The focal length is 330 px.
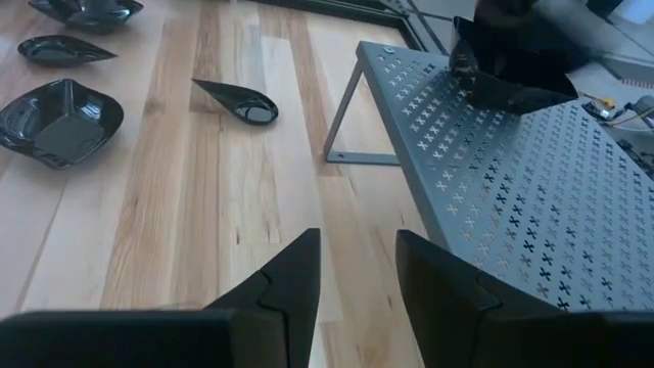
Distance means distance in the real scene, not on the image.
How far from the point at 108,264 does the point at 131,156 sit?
10.8 centimetres

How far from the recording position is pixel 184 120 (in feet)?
1.160

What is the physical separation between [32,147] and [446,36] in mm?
658

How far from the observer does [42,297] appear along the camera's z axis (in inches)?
8.68

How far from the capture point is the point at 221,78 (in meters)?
0.414

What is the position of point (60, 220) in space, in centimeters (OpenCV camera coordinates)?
(-20.6, 2.7, 25.5)

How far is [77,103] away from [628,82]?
4813mm

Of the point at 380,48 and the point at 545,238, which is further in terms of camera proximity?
the point at 380,48

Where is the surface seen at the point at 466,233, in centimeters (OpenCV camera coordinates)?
(7.3, 2.5, 17.4)

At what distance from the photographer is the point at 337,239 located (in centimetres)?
31.3

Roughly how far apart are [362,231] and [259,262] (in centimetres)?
10.5

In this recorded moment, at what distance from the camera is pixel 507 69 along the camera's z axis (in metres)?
0.263

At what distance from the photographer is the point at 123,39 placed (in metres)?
0.408

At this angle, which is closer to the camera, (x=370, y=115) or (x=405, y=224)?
(x=405, y=224)

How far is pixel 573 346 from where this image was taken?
1.55 inches

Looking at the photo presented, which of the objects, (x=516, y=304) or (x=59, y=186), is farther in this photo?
(x=59, y=186)

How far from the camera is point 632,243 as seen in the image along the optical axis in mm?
207

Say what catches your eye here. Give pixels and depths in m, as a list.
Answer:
- glossy black teardrop plate (237, 101): 0.375 m
